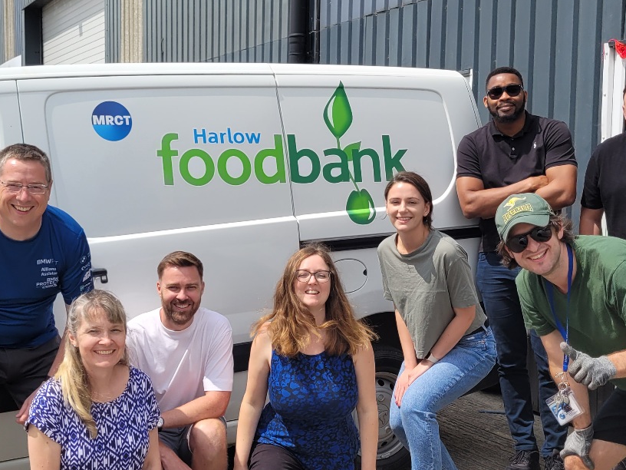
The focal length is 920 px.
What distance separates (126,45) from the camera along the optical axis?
556 inches

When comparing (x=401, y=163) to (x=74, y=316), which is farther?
(x=401, y=163)

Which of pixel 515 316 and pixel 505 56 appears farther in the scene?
pixel 505 56

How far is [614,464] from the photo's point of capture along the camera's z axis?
3.36 m

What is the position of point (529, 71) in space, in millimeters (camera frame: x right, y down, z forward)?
(1583, -1191, 6905)

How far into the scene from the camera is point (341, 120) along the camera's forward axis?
4.68 metres

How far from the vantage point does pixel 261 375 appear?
3775 millimetres

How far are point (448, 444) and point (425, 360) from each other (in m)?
1.42

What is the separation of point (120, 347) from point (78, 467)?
17.4 inches

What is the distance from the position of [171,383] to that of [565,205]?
2311 millimetres

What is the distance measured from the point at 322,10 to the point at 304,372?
6378 millimetres

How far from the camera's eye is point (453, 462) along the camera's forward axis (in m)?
4.43

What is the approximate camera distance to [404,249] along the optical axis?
420cm

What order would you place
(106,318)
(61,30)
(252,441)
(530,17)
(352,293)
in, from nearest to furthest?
(106,318) → (252,441) → (352,293) → (530,17) → (61,30)

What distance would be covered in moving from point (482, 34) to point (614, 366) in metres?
4.86

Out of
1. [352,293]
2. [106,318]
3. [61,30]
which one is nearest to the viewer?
[106,318]

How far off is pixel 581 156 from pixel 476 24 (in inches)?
60.4

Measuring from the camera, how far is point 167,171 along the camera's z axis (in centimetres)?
411

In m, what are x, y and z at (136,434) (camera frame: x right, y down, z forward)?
(-0.64, 0.73, 3.28)

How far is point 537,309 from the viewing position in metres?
3.40

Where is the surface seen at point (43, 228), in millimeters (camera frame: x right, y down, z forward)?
(-1042, -25, 3491)

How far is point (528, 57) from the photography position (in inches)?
272

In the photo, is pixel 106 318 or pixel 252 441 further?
pixel 252 441
